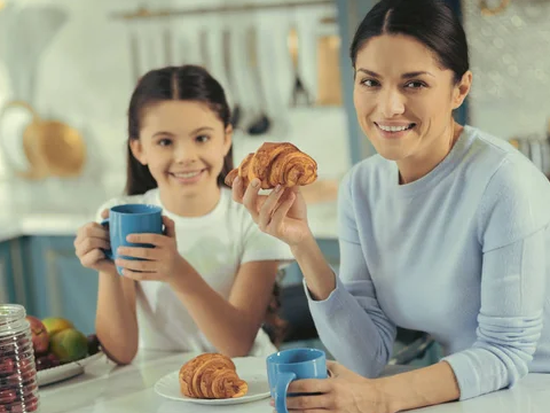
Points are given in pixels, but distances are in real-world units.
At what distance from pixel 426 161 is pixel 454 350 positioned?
300 mm

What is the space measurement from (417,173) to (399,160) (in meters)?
0.05

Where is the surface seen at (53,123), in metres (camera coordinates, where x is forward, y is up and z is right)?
(3.85, 0.33, -0.87)

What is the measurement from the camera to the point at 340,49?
3.05m

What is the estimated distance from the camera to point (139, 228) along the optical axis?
1496 mm

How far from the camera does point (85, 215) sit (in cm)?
354

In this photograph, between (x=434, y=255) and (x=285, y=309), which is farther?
(x=285, y=309)

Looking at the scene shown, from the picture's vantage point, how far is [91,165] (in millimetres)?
3902

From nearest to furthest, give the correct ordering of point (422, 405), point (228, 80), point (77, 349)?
point (422, 405), point (77, 349), point (228, 80)

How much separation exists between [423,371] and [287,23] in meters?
2.36

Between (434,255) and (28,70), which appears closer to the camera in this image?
(434,255)

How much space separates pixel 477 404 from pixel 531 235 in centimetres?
26

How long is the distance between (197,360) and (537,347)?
52 cm

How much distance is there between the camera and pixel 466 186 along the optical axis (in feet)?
4.88

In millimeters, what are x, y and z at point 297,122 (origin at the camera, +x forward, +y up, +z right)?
(3554, 305, 81)

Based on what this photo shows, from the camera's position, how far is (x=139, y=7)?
12.3 ft

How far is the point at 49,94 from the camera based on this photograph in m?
3.95

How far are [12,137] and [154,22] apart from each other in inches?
29.2

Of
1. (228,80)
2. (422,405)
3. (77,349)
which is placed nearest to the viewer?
(422,405)

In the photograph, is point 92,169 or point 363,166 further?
point 92,169

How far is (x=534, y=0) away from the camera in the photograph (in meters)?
3.09

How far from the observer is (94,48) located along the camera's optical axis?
12.6 feet

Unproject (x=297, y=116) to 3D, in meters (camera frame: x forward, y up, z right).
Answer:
(3.55, 0.33, 0.08)
